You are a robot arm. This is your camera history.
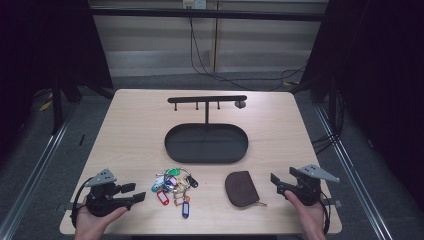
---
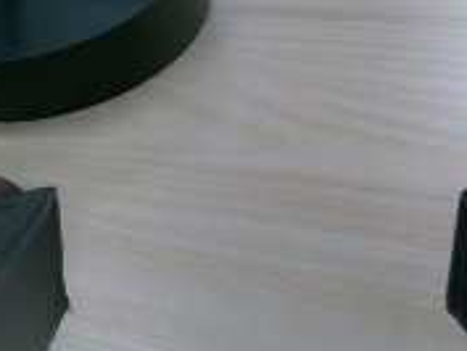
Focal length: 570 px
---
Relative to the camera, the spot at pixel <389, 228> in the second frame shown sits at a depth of 17.8 centimeters.
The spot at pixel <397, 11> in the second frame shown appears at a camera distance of 25.2 centimeters.
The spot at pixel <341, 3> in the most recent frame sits 26.0 centimeters from the camera.
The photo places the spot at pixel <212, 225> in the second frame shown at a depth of 18.3 centimeters.
